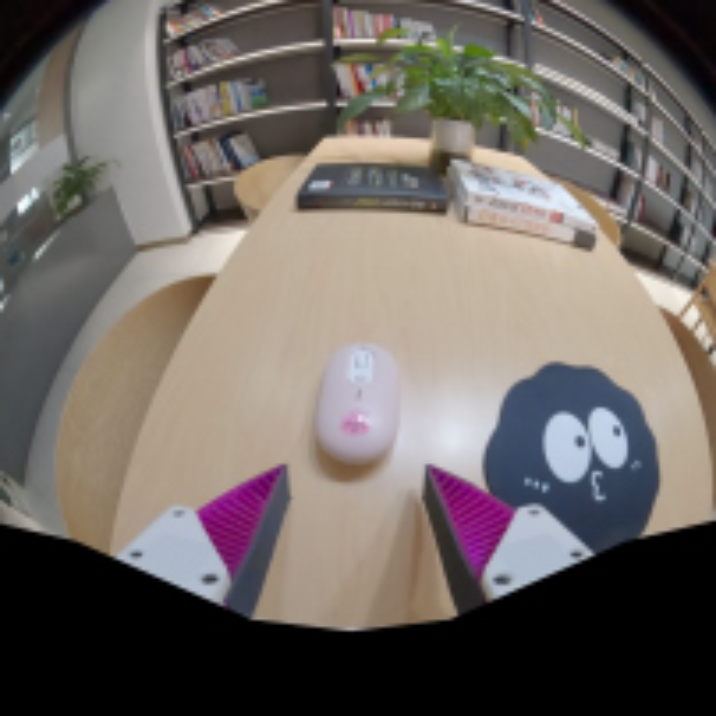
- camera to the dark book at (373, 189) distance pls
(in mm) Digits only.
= 451
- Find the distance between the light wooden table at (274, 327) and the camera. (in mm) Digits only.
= 305
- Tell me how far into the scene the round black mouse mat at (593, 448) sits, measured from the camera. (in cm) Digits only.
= 20.7
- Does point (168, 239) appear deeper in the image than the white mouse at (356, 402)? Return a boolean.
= true
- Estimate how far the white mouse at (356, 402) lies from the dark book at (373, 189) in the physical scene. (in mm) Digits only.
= 387
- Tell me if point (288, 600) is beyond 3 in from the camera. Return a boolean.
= true
